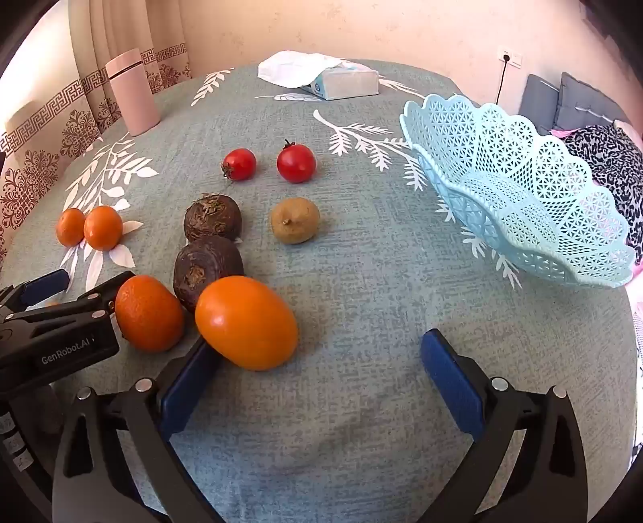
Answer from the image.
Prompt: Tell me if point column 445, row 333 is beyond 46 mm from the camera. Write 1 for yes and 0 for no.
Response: 1

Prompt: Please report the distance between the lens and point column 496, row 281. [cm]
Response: about 12.4 cm

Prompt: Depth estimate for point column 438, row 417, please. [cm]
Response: about 8.3 cm

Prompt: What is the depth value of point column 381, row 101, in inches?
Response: about 11.0 in

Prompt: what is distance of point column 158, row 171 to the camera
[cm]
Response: about 21.1 cm

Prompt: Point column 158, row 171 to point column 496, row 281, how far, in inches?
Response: about 12.3 in

